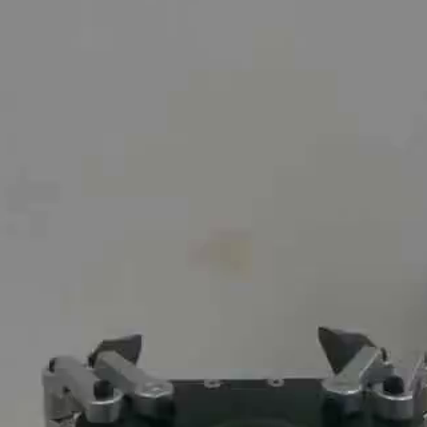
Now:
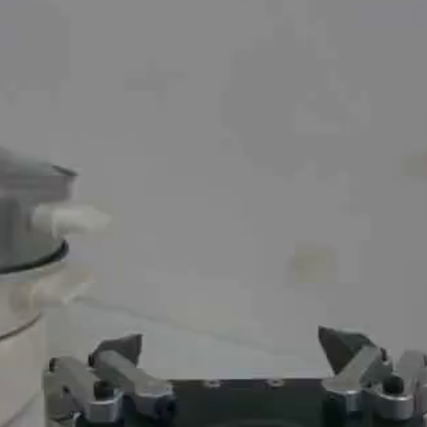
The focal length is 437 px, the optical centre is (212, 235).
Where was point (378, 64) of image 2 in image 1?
[157, 160]
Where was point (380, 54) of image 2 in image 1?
[159, 150]
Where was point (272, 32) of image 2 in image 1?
[54, 128]
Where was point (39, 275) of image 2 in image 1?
out of view
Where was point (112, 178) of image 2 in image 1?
out of view
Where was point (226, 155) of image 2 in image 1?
[12, 249]
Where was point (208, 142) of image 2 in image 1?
out of view
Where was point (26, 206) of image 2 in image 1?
out of view
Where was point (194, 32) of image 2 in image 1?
out of view
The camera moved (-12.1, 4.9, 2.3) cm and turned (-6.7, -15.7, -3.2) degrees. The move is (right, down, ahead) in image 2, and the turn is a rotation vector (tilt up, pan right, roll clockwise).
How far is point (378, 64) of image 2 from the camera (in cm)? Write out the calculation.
Same point in image 1: (157, 160)
Lens distortion: small
Corrected for the turn = (157, 160) rotated by (6.7, 15.7, 3.2) degrees = (284, 106)
Parallax in x = 284 − 378 = -94 px
Pixels from centre = 284 − 212 = 72 px
Depth = (focal length × move right − pixels from centre × move ahead) ÷ parallax = (437 × (-12.1) − 72 × 2.3) ÷ (-94) = (-5287.7 − 165.6) ÷ (-94) = -5453.3 ÷ (-94) = 58.0 cm
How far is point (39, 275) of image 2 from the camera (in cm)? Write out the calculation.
Same point in image 1: out of view, so can't triangulate
Estimated depth ≈ 33.9 cm
